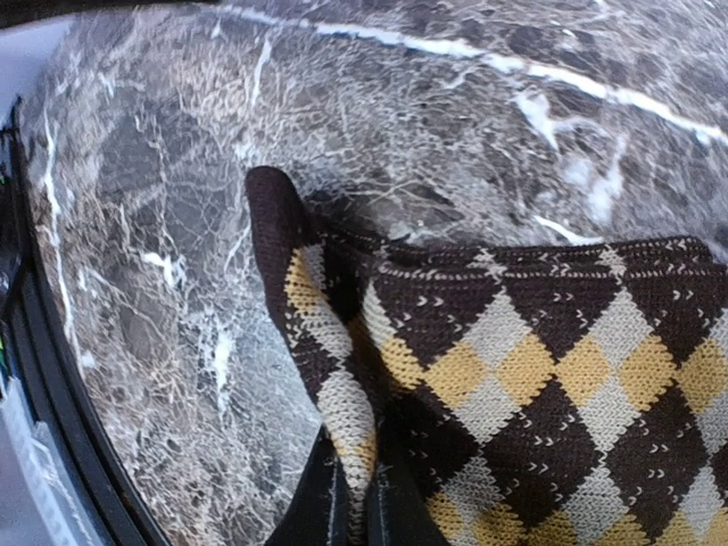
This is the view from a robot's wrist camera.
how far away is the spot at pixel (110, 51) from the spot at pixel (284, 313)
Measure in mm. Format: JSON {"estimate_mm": 263}
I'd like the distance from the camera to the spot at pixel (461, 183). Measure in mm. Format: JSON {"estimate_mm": 102}
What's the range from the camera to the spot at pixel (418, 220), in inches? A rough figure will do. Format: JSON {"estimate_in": 4}
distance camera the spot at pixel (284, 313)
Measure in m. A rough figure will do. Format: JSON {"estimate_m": 0.08}
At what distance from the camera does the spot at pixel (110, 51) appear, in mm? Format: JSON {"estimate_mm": 211}
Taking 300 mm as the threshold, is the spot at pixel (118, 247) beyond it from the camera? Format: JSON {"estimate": false}
